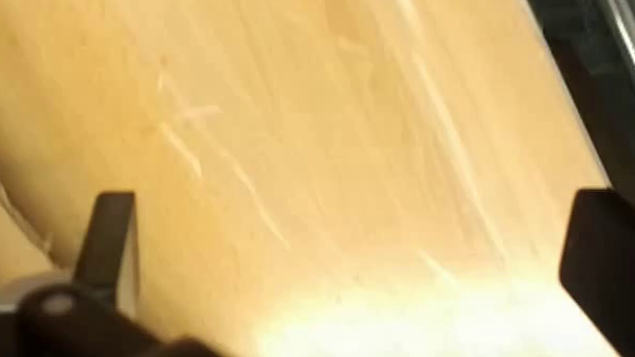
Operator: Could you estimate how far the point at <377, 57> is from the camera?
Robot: 0.475 m.
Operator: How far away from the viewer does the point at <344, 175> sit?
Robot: 0.491 m.
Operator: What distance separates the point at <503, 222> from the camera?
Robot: 0.498 m.
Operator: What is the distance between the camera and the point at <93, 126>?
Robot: 0.482 m.
